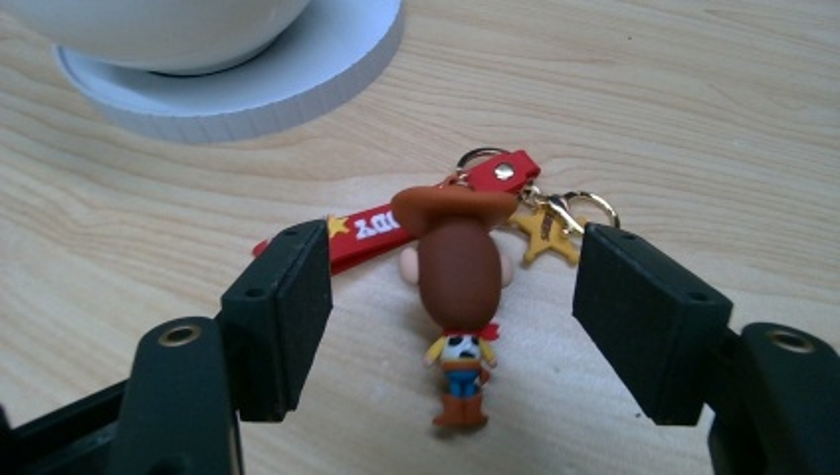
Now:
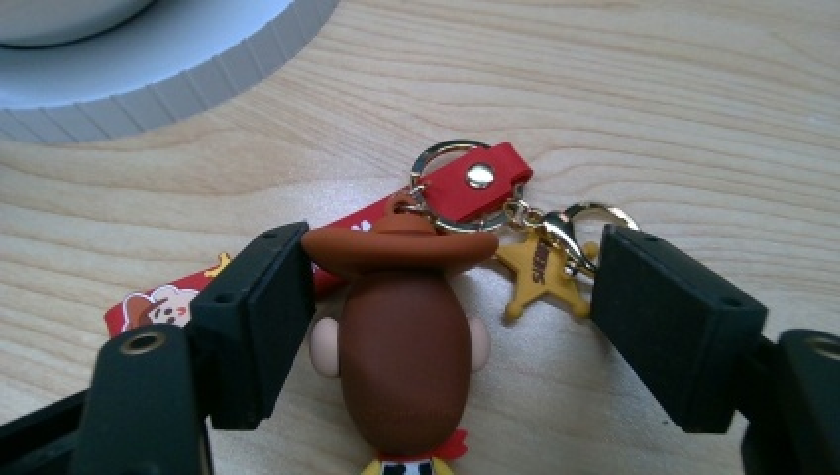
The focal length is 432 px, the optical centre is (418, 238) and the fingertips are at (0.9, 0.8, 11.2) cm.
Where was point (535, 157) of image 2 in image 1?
[542, 162]
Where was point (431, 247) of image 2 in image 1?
[478, 197]
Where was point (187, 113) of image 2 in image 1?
[290, 125]
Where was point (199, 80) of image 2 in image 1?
[303, 101]
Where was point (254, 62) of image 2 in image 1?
[340, 91]
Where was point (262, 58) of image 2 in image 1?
[346, 89]
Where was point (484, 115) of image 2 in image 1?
[505, 133]
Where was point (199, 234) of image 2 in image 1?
[304, 206]
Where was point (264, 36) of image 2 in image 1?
[349, 74]
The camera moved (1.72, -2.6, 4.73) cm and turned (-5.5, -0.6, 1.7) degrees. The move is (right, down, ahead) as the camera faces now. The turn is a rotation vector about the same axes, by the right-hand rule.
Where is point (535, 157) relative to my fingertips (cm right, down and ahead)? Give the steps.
Same point in image 1: (542, 162)
Lens distortion: small
Without the rotation = (542, 162) rotated by (5.5, 0.6, -1.7) degrees = (547, 114)
Disparity in y = 114 - 157 = -43 px
Pixels from centre = 114 - 238 = -124 px
Depth = (focal length · move down - pixels from centre · move ahead) / disparity = (432 · (-2.6) - (-124) · 4.73) / (-43) = (-1123.2 - (-586.52)) / (-43) = -536.68 / (-43) = 12.5 cm
Right of the camera = (x - centre x) · depth / focal length = (535 - 418) · 12.5 / 432 = 3.4 cm
Down from the camera = (y - centre y) · depth / focal length = (157 - 238) · 12.5 / 432 = -2.3 cm
From the fingertips = (right, down, depth) - fingertips = (3.4, -2.3, 12.5) - (0.9, 0.8, 11.2) = (2.5, -3.1, 1.3) cm
Between the fingers? no
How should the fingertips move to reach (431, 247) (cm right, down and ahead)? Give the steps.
Same point in image 1: (478, 197)
Lens distortion: small
Without the rotation = (478, 197) rotated by (5.5, 0.6, -1.7) degrees = (482, 153)
Disparity in y = 153 - 247 = -94 px
Pixels from centre = 153 - 238 = -85 px
Depth = (focal length · move down - pixels from centre · move ahead) / disparity = (432 · (-2.6) - (-85) · 4.73) / (-94) = (-1123.2 - (-402.05)) / (-94) = -721.15 / (-94) = 7.7 cm
Right of the camera = (x - centre x) · depth / focal length = (431 - 418) · 7.7 / 432 = 0.2 cm
Down from the camera = (y - centre y) · depth / focal length = (247 - 238) · 7.7 / 432 = 0.2 cm
From the fingertips = (right, down, depth) - fingertips = (0.2, 0.2, 7.7) - (0.9, 0.8, 11.2) = (-0.7, -0.6, -3.5) cm
Between the fingers? maybe
